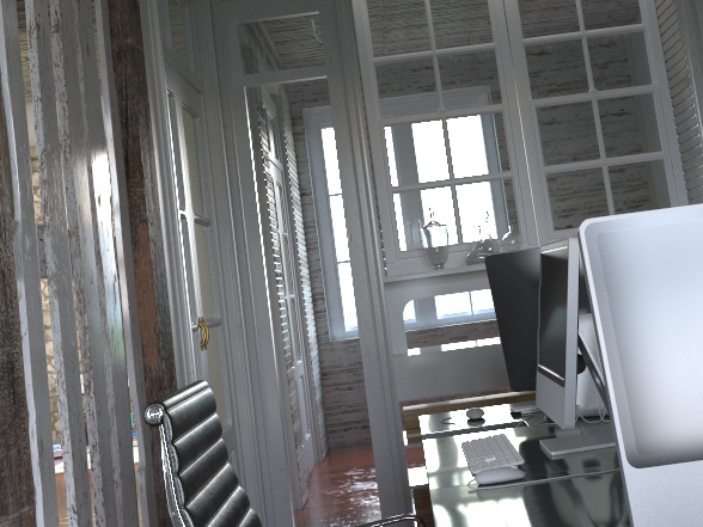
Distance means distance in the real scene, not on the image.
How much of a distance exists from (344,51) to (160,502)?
2324mm

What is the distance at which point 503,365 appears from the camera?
4662 mm

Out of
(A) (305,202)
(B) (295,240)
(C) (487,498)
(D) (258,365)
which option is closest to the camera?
(C) (487,498)

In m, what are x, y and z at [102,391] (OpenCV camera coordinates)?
(-0.60, 0.30, 2.64)

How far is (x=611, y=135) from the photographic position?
501 cm

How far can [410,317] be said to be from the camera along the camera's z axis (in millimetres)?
8585

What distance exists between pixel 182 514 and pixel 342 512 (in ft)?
13.8

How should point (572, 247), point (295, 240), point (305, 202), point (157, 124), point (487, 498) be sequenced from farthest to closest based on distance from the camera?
point (305, 202), point (295, 240), point (157, 124), point (572, 247), point (487, 498)

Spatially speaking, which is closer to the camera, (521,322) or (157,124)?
(521,322)

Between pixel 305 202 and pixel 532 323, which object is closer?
pixel 532 323

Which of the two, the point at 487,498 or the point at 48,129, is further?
the point at 48,129

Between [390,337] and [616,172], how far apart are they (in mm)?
1369

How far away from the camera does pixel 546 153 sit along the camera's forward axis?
5.02 meters

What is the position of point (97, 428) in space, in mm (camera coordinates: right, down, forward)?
(-592, 381, 2571)

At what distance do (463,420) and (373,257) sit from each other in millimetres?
1498

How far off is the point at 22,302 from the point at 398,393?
106 inches

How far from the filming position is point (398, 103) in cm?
506

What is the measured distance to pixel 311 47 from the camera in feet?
15.6

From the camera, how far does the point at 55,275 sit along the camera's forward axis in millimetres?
2376

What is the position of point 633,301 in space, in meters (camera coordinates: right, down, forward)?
(0.37, 0.05, 1.41)

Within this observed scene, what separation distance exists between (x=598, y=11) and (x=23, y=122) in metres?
3.48

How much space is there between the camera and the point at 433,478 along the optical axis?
240 cm

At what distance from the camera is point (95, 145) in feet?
9.17
